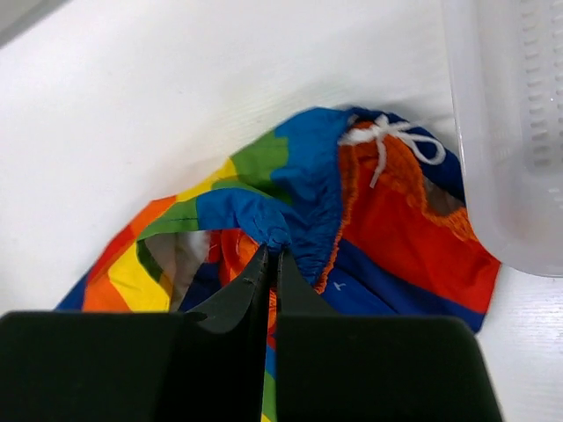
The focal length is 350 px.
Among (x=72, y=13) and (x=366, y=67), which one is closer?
(x=366, y=67)

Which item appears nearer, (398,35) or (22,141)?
(398,35)

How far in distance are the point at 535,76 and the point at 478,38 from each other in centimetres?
11.1

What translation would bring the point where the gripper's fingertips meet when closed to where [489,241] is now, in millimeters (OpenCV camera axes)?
(112, -2, 33)

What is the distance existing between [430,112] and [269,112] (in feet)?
0.485

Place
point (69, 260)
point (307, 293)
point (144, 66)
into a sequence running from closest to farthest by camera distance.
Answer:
point (307, 293) < point (144, 66) < point (69, 260)

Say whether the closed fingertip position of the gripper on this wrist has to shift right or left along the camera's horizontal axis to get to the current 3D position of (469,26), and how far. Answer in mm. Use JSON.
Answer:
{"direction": "right", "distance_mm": 96}

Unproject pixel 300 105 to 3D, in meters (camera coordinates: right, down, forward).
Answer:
(0.010, -0.096, 0.325)

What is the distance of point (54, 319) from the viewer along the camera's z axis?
0.034m

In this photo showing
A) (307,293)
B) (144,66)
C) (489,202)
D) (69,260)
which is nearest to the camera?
(307,293)

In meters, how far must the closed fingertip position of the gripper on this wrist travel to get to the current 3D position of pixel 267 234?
0.010

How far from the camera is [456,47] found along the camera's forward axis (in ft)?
0.570

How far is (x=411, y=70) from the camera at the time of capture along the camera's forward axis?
279 millimetres

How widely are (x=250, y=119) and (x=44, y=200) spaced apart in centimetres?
39.2

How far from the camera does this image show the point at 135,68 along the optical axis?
1.332 feet

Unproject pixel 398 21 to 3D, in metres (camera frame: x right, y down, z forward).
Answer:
(0.088, -0.152, 0.277)

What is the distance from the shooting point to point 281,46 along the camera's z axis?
323 mm

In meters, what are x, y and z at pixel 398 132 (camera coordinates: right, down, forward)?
(0.085, -0.060, 0.269)

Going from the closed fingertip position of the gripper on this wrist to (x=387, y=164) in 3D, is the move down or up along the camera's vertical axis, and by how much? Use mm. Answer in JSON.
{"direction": "up", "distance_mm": 54}

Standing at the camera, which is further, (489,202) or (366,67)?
(366,67)

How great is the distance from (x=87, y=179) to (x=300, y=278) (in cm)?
47.0

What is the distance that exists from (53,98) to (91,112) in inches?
3.28

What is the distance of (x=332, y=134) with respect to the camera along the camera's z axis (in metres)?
0.248

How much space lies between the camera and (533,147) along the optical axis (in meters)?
0.251

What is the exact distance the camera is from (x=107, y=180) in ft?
1.502

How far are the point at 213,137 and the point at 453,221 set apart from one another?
25.0 centimetres

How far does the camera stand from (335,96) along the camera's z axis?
309 mm
